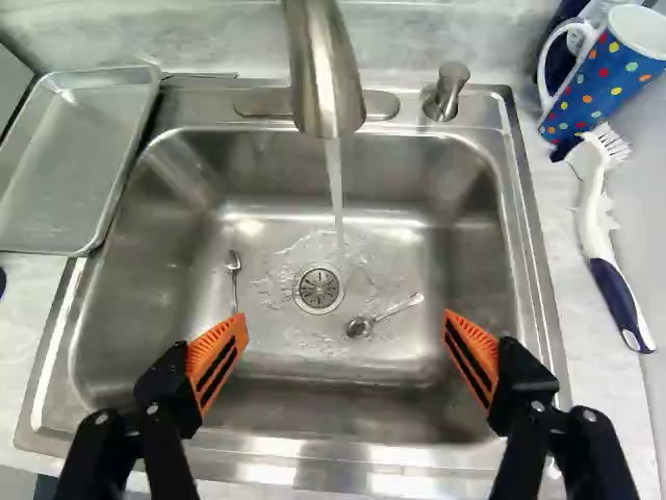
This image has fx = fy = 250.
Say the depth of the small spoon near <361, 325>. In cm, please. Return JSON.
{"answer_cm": 47.8}
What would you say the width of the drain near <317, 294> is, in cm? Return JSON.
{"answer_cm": 9.6}
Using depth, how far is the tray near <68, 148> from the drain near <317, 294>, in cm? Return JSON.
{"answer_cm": 46.4}
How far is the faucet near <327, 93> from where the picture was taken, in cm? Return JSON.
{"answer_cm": 15.3}
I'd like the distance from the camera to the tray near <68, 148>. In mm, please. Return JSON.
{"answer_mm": 365}
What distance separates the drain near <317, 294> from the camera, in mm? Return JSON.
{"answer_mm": 501}
